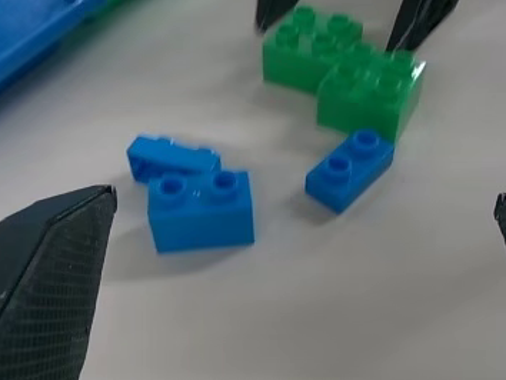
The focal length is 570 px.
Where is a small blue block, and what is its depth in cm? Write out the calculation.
Position in the image: (363, 156)
Endpoints: (318, 200), (382, 138)
Size in pixels = √((382 − 318)² + (200 − 138)²) = 89 px
True size ≈ 3.1 cm
Distance = focal length × true size ÷ size in pixels = 570 × 3.1 ÷ 89 = 19.9 cm
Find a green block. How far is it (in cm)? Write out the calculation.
Position in the image: (303, 49)
Endpoints: (266, 81), (349, 17)
Size in pixels = √((349 − 266)² + (81 − 17)²) = 105 px
True size ≈ 4.2 cm
Distance = focal length × true size ÷ size in pixels = 570 × 4.2 ÷ 105 = 22.8 cm
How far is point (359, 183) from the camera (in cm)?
18.6
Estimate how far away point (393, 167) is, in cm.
19.8
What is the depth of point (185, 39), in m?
0.258
